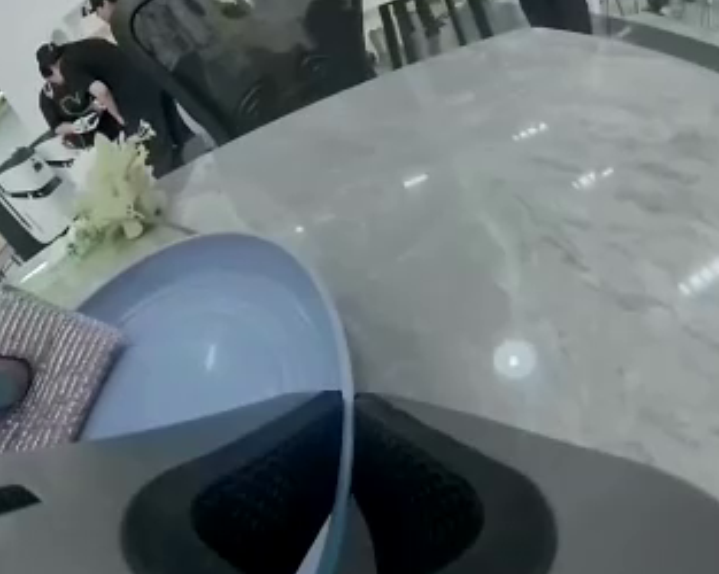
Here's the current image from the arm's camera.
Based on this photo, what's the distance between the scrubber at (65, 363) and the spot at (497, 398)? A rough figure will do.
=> 24 centimetres
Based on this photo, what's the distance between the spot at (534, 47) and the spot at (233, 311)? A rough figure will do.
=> 38 centimetres
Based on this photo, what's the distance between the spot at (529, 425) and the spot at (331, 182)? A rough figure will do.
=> 21 centimetres
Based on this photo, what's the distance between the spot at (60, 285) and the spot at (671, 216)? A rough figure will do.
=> 55 centimetres
